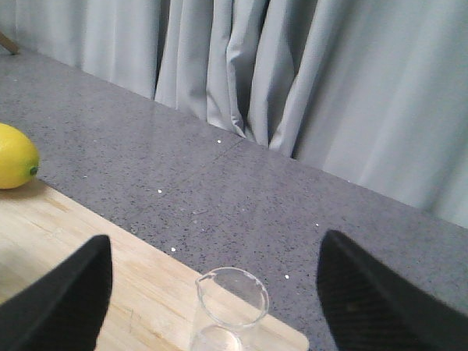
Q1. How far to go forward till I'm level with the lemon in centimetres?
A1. 24.6 centimeters

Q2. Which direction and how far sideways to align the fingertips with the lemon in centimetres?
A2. left 20.3 centimeters

